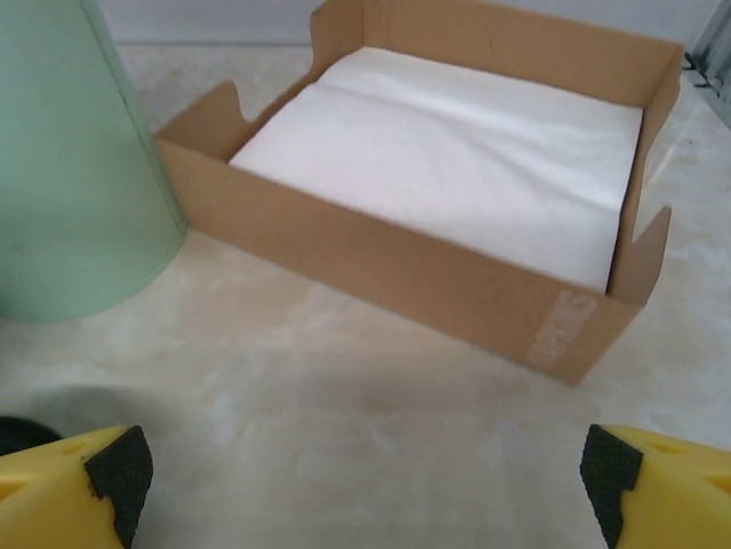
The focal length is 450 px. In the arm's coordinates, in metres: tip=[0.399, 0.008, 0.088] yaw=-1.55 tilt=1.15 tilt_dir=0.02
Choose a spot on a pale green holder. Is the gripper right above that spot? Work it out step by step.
Pale green holder: at (69, 160)
Where the gripper would land: (370, 530)
Error right in the image ≈ -0.108 m
Error up in the image ≈ 0.104 m
Image right, in the arm's axes = (cos(yaw), sin(yaw)) = (cos(-1.55), sin(-1.55)) = (0.021, -1.000)
Image up, in the arm's axes = (-sin(yaw), cos(yaw)) = (1.000, 0.021)
Move = error right × image right + error up × image up = -0.108 × (0.021, -1.000) + 0.104 × (1.000, 0.021) = (0.102, 0.110) m
New position = tip + move = (0.399, 0.008) + (0.102, 0.110) = (0.501, 0.118) m
Length of the move = √(0.102² + 0.110²) = 0.150 m
Lined up (within 0.02 m)? 0.150 ≥ 0.02, so no
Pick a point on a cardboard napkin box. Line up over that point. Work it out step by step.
Cardboard napkin box: at (434, 275)
Where the gripper would land: (370, 530)
Error right in the image ≈ 0.026 m
Error up in the image ≈ 0.080 m
Image right, in the arm's axes = (cos(yaw), sin(yaw)) = (cos(-1.55), sin(-1.55)) = (0.021, -1.000)
Image up, in the arm's axes = (-sin(yaw), cos(yaw)) = (1.000, 0.021)
Move = error right × image right + error up × image up = 0.026 × (0.021, -1.000) + 0.080 × (1.000, 0.021) = (0.081, -0.024) m
New position = tip + move = (0.399, 0.008) + (0.081, -0.024) = (0.480, -0.016) m
Length of the move = √(0.081² + (-0.024)²) = 0.084 m
Lined up to begin with (within 0.02 m)? 0.084 ≥ 0.02, so no
